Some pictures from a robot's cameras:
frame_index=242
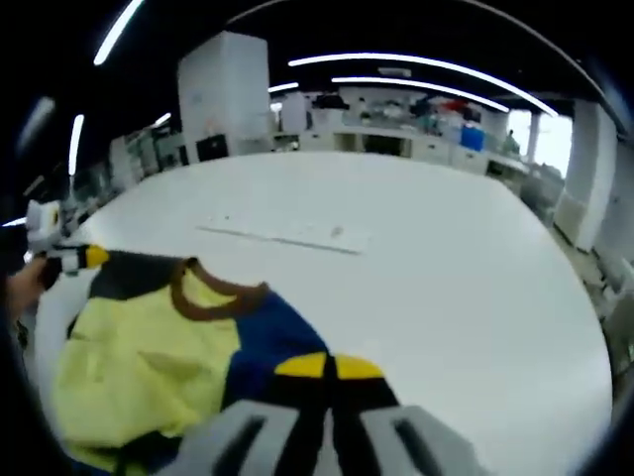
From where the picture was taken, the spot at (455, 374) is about 11.9 cm away.
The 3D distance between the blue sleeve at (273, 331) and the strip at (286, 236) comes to 15.2 cm.
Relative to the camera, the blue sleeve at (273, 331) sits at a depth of 15.4 cm.
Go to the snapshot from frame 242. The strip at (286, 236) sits 27.9 cm from the camera.
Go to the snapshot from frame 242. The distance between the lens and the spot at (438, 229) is 28.1 cm.
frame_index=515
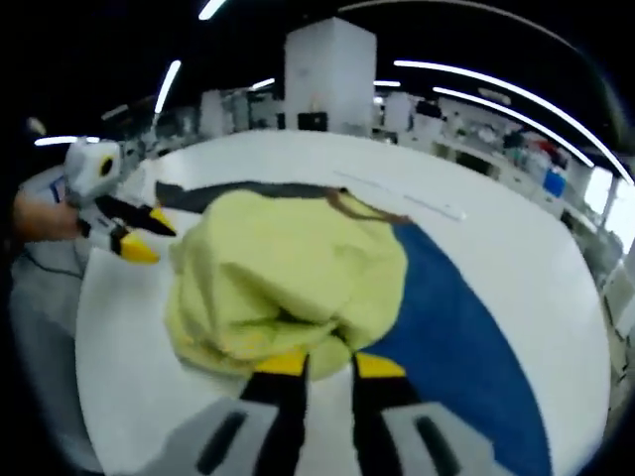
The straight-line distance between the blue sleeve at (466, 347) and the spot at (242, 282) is 17.7 cm.
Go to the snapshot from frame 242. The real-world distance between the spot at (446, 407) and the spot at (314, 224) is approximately 27.4 cm.
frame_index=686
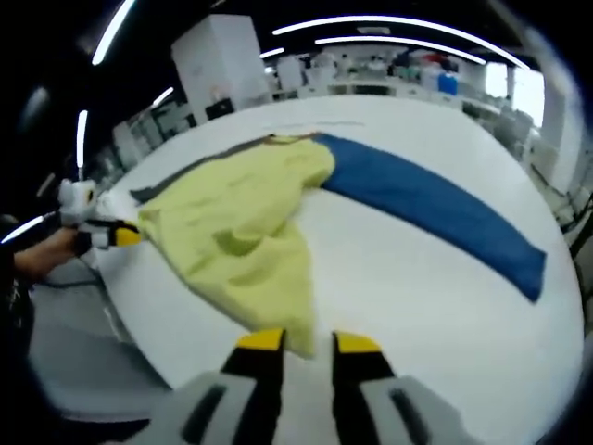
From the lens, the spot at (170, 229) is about 22.2 cm away.
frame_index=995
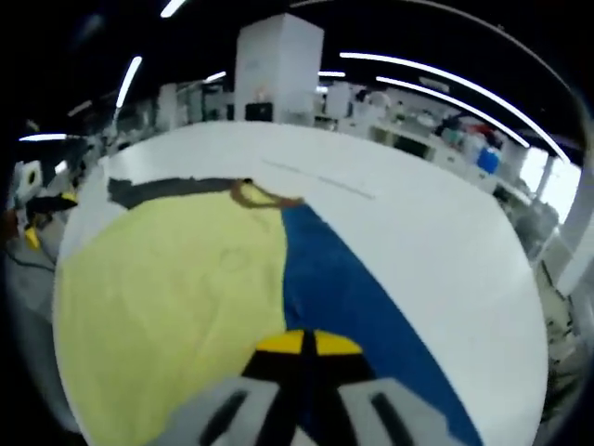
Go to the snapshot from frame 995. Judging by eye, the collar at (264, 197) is 30.1 cm from the camera.
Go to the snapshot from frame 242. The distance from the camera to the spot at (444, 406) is 10.1 cm.
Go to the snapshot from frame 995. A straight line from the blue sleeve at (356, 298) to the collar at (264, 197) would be 21.0 cm long.
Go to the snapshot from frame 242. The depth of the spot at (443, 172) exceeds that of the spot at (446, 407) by 46.6 cm.
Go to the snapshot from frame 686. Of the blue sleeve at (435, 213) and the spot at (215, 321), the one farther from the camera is the blue sleeve at (435, 213).
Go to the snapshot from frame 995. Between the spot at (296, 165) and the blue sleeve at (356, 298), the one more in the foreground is the blue sleeve at (356, 298).
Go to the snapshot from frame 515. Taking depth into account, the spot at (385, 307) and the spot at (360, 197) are 24.4 cm apart.
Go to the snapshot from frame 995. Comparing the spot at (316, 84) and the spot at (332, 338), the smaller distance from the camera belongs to the spot at (332, 338).
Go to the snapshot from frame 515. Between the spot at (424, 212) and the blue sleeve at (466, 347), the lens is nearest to the blue sleeve at (466, 347).
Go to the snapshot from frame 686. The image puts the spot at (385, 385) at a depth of 5.3 cm.
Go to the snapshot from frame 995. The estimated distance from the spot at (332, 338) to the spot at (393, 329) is 8.5 cm.
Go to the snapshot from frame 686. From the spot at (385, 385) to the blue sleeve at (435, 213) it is 18.2 cm.
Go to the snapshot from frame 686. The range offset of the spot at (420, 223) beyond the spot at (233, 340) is 4.0 cm.
